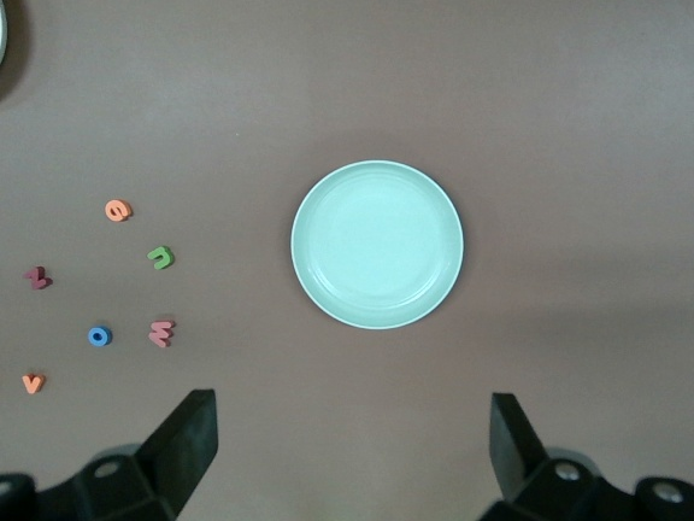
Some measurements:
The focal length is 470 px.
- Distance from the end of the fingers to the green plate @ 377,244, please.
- 15.6 in.
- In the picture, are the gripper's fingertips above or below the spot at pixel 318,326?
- Below.
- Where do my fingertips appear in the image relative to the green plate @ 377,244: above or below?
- Below.
